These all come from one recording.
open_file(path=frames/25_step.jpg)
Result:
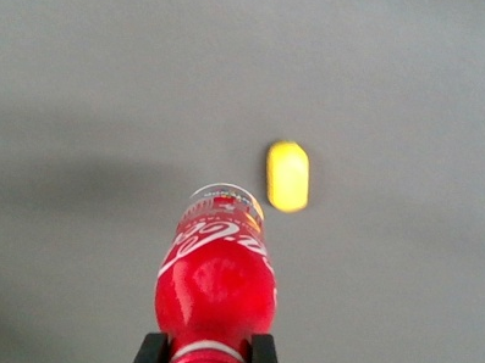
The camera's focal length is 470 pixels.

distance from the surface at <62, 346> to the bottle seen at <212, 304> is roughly 22.3 inches
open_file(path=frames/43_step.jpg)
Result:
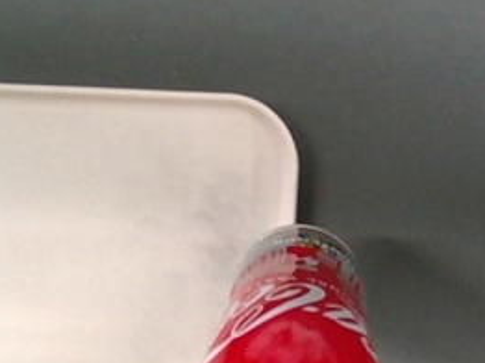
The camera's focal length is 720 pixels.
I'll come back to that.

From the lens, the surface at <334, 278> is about 8.4 inches away.
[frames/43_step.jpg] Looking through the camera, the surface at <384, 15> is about 13.6 inches away.
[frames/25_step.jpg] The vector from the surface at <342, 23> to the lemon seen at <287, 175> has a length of 6.9 inches.
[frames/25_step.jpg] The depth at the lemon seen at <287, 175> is 20.6 inches.
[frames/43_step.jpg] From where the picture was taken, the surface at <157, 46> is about 14.3 inches away.
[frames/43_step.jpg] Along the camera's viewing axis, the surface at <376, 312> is 13.6 inches out.
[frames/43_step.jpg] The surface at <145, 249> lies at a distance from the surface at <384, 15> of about 6.4 inches.
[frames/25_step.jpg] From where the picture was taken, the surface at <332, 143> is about 22.1 inches away.
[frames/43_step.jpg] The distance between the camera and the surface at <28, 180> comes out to 14.7 inches.
